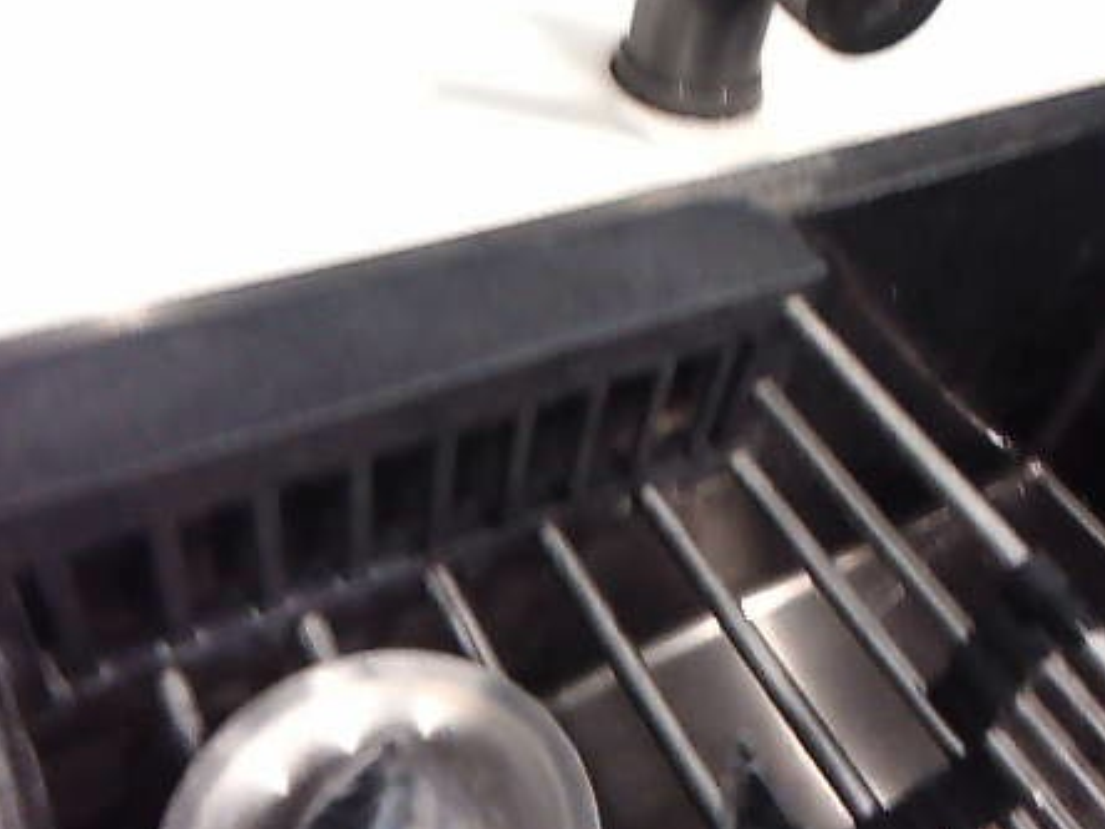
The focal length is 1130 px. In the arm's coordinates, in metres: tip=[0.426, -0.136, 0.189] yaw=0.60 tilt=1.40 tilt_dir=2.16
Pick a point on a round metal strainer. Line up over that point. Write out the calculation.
Round metal strainer: pixel (503, 790)
Going straight down, the gripper lands: below the picture
Error right in the picture ≈ -0.013 m
Error up in the picture ≈ 0.075 m
Picture right, in the arm's axes = (cos(yaw), sin(yaw)) = (cos(0.60), sin(0.60)) = (0.825, 0.565)
Picture up, in the arm's axes = (-sin(yaw), cos(yaw)) = (-0.565, 0.825)
Move = error right * picture right + error up * picture up = -0.013 * (0.825, 0.565) + 0.075 * (-0.565, 0.825) = (-0.053, 0.055) m
Target = tip + move = (0.426, -0.136) + (-0.053, 0.055) = (0.373, -0.081) m
Length of the move = sqrt((-0.053)^2 + 0.055^2) = 0.076 m
Lined up to begin with (within 0.02 m)? 0.076 >= 0.02, so no
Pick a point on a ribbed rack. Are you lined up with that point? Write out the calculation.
Ribbed rack: pixel (832, 571)
Going straight down, the gripper lands: below the picture
Error right in the picture ≈ 0.067 m
Error up in the picture ≈ 0.151 m
Picture right, in the arm's axes = (cos(yaw), sin(yaw)) = (cos(0.60), sin(0.60)) = (0.825, 0.565)
Picture up, in the arm's axes = (-sin(yaw), cos(yaw)) = (-0.565, 0.825)
Move = error right * picture right + error up * picture up = 0.067 * (0.825, 0.565) + 0.151 * (-0.565, 0.825) = (-0.030, 0.162) m
Target = tip + move = (0.426, -0.136) + (-0.030, 0.162) = (0.396, 0.026) m
Length of the move = sqrt((-0.030)^2 + 0.162^2) = 0.165 m
Lined up (within 0.02 m)? 0.165 >= 0.02, so no
